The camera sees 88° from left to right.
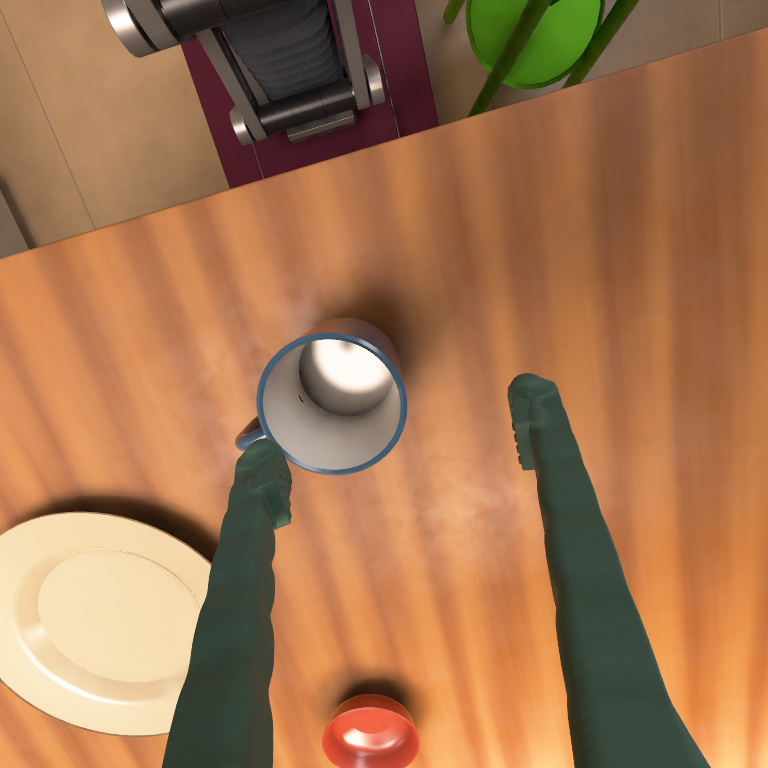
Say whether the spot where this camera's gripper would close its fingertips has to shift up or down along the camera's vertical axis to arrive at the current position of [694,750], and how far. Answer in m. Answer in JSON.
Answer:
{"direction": "down", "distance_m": 0.020}

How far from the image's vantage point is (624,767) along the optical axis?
0.144 feet

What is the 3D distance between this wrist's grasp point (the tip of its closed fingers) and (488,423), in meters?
0.188

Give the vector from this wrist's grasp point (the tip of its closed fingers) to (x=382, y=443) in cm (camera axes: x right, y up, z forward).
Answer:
(-0.6, -1.7, 8.1)

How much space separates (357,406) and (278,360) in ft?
0.372

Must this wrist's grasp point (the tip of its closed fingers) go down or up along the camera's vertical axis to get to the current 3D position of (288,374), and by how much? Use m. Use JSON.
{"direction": "up", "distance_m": 0.028}

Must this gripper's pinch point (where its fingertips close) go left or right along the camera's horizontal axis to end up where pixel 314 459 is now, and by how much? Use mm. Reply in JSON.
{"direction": "left", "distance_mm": 50}

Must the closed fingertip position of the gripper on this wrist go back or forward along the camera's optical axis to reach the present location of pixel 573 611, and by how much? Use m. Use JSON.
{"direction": "back", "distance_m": 0.109}

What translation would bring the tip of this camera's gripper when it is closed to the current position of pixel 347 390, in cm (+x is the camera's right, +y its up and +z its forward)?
(-3.5, 1.5, 15.5)

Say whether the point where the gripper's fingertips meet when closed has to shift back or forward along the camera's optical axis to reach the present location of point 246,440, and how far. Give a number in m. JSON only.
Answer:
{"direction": "forward", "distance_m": 0.084}

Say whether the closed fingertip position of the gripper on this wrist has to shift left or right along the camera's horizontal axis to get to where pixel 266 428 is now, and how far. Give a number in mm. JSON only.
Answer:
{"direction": "left", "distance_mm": 76}

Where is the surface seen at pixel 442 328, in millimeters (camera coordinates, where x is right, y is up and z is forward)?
(47, 44, 318)

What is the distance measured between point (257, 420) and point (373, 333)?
0.111 metres

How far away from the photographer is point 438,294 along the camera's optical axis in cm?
31.1

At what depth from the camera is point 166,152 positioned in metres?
1.127

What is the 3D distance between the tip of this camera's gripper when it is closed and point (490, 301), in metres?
0.182

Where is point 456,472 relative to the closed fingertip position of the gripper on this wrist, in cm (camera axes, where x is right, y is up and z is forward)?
(5.9, -5.8, 18.1)

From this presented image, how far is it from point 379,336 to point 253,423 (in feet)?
0.369

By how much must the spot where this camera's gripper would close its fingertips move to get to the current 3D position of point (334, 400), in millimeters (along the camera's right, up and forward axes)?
(-46, 7, 157)

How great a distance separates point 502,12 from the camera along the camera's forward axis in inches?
33.29
